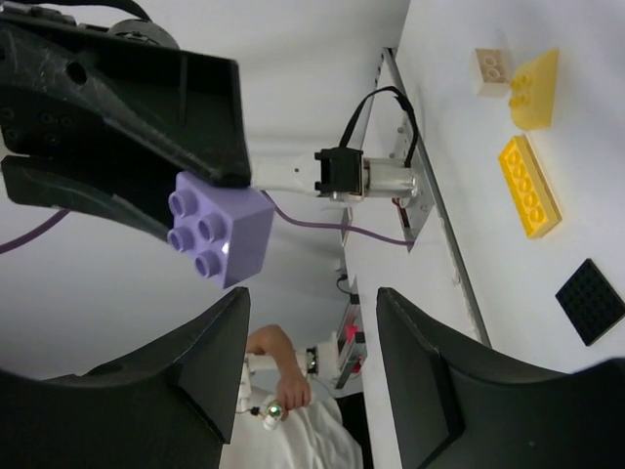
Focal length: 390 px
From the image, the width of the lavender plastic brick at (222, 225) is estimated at 3 cm.
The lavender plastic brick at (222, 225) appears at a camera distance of 12 cm.
